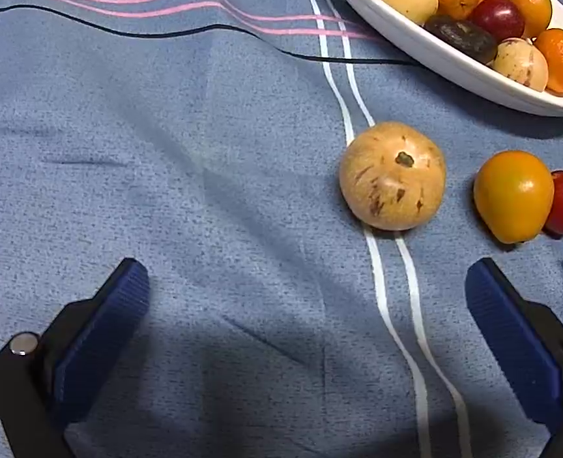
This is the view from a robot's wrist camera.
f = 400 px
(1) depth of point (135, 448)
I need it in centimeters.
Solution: 10.2 cm.
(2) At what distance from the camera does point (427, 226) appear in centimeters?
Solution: 16.5 cm.
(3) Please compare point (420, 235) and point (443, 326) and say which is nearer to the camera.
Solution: Point (443, 326).
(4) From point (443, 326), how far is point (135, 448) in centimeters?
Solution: 11.4 cm.
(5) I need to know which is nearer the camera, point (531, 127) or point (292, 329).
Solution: Point (292, 329).
